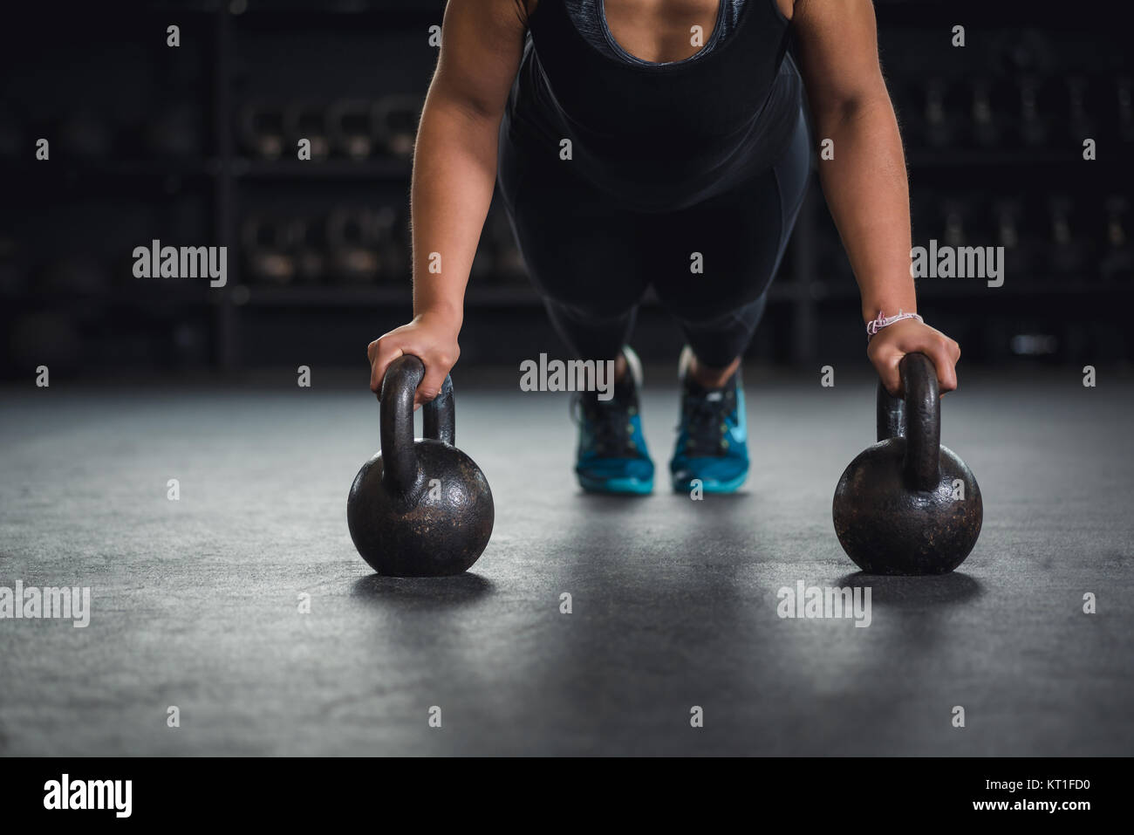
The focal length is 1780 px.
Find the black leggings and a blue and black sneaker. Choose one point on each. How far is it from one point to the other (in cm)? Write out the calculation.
Black leggings: at (653, 251), depth: about 263.3 cm
Blue and black sneaker: at (613, 438), depth: about 286.2 cm
Gap in the image plane: about 28.4 cm
Depth gap = 286.2 - 263.3 = 22.9 cm
Total distance = sqrt(gap in the image plane^2 + depth gap^2) = sqrt(28.4^2 + 22.9^2) = 36.5 cm
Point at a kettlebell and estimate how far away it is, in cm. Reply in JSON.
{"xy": [908, 488], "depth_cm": 211.2}
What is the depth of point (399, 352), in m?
2.131
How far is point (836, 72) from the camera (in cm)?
222.1
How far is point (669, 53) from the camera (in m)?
2.205
